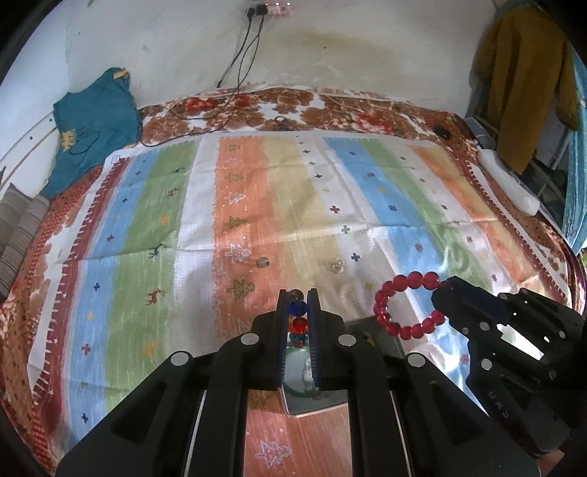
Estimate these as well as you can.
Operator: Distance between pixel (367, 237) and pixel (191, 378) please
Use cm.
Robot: about 37.3 centimetres
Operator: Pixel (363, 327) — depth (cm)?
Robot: about 23.3 centimetres
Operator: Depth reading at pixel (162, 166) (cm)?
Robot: about 47.9 centimetres
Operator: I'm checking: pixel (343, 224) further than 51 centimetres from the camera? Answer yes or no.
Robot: no
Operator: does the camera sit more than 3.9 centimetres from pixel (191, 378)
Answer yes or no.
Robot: yes
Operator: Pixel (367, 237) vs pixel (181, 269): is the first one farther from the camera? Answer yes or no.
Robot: yes
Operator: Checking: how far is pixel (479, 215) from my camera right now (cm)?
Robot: about 49.9 centimetres
